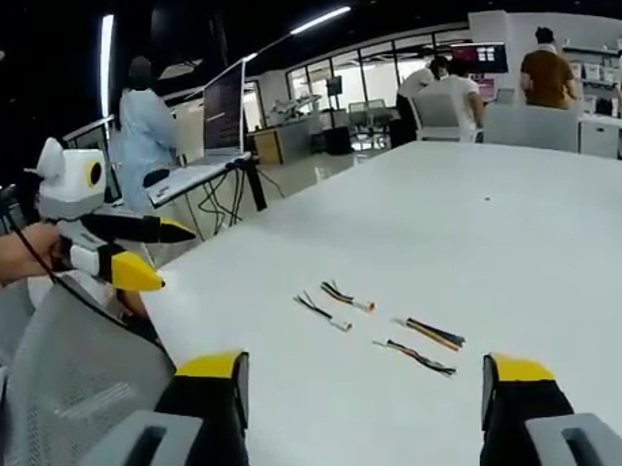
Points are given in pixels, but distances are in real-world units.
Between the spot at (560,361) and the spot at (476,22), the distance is 227.6 in.
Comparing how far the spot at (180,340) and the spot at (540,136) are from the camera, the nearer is the spot at (180,340).
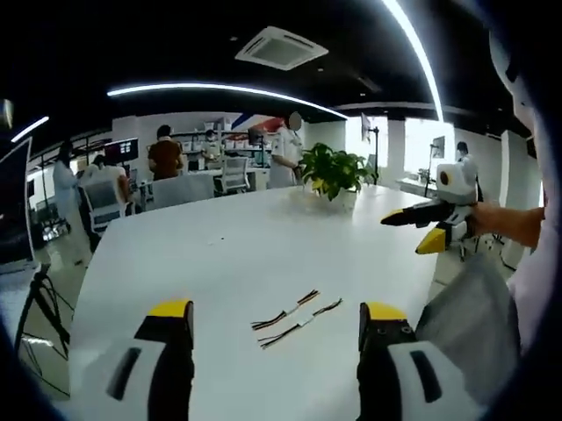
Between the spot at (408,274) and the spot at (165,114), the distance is 246.6 in.
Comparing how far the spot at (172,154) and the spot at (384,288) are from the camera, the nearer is the spot at (384,288).
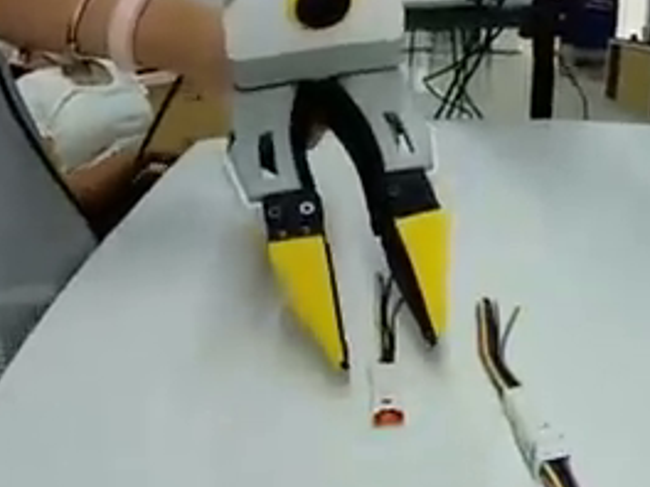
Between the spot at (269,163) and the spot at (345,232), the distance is 4.2 in.
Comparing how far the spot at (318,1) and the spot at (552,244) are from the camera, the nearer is the spot at (318,1).
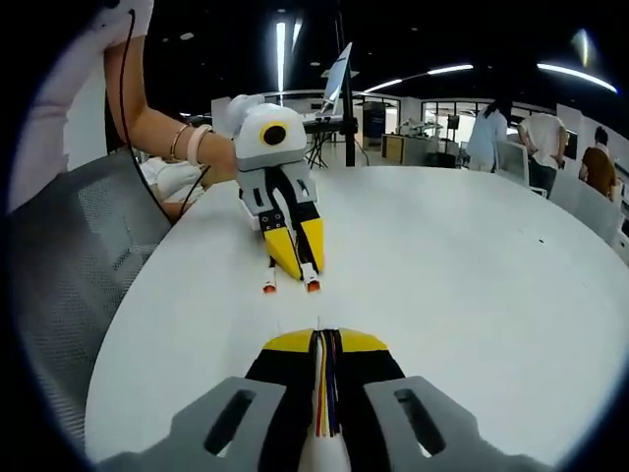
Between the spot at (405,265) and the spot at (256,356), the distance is 6.0 in.
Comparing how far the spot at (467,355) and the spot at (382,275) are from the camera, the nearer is the spot at (467,355).
